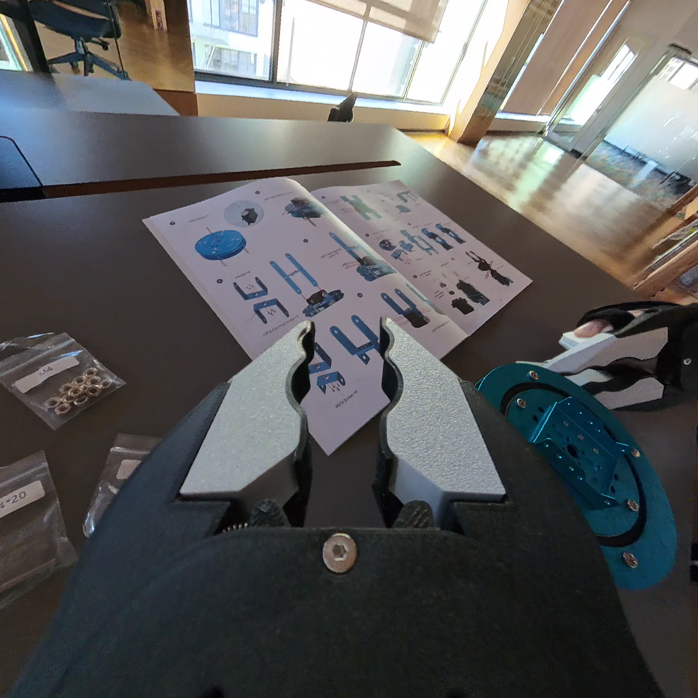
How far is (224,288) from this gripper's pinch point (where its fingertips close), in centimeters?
15.7

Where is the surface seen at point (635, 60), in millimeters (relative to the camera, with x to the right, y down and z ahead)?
(4764, -4794, 4867)

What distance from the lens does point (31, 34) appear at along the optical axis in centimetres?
115.6

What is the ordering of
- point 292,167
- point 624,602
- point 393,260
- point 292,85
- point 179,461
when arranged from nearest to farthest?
1. point 179,461
2. point 624,602
3. point 393,260
4. point 292,167
5. point 292,85

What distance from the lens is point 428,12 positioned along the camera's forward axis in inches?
147.70

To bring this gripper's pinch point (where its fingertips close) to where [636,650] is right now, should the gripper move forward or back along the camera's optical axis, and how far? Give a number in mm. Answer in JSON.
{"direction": "back", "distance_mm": 110}

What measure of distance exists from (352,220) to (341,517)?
34.0cm

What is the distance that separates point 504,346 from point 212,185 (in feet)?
1.270

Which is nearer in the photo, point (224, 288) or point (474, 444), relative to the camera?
point (474, 444)

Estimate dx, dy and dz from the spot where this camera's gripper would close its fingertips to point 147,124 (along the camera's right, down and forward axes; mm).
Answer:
(-266, -283, 235)

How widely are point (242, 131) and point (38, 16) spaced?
13.056 ft

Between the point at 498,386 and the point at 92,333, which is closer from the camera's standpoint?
the point at 498,386

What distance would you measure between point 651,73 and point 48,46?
8133mm

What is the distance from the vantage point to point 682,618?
203 mm

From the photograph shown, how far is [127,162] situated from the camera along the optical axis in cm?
32.8

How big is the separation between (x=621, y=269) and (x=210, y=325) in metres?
4.845

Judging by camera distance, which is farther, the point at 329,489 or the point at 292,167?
the point at 292,167

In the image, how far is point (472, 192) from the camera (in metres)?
0.593

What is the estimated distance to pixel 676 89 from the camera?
15.281 feet

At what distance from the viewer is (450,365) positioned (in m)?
0.285

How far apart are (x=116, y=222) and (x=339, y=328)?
0.230 meters

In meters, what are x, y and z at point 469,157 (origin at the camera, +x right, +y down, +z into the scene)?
(1.932, -3.071, 4.708)

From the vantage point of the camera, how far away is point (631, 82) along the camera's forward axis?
4976mm

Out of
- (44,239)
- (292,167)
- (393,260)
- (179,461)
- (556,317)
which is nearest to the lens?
(179,461)

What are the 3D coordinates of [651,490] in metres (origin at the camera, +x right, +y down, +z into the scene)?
(0.171, 0.080, 0.166)

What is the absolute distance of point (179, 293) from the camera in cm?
24.4

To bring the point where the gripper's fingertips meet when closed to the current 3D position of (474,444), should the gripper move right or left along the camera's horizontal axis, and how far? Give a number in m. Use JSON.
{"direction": "right", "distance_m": 0.032}
